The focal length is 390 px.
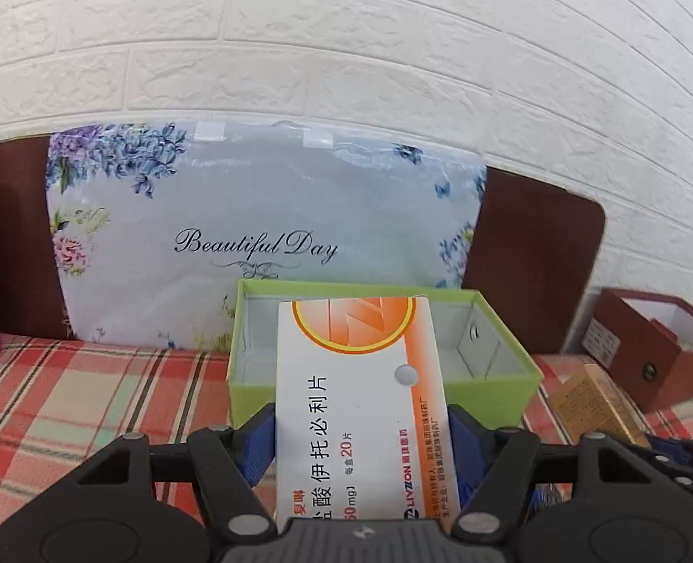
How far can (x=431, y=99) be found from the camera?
1.255 ft

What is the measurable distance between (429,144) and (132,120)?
1.048 feet

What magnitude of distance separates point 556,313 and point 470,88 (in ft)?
1.076

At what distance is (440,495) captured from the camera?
0.112m

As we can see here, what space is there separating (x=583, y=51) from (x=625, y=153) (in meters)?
0.163

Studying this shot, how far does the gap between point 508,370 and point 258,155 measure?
1.090 feet

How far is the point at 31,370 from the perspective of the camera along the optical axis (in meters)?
0.335

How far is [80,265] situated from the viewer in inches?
14.51

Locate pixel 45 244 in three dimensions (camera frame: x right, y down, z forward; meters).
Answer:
(-0.347, -0.051, 0.351)

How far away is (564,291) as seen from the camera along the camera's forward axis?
0.486 metres

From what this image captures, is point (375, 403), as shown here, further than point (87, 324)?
No

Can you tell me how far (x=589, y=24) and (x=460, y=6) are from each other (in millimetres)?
189

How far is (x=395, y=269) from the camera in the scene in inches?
17.12

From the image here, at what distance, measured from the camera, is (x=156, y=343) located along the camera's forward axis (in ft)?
1.412

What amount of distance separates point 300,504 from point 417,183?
1.138ft

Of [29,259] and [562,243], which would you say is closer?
[29,259]

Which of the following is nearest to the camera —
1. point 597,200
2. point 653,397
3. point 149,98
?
point 149,98

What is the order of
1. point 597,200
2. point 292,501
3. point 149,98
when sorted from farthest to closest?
point 597,200 → point 149,98 → point 292,501

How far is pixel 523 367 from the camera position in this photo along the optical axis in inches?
13.71

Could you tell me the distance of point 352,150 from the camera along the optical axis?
1.229ft

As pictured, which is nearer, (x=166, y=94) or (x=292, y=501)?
(x=292, y=501)

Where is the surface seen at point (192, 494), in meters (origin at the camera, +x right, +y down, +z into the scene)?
(-0.124, 0.164, 0.256)

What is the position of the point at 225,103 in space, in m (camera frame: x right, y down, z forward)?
(-0.123, -0.182, 0.355)
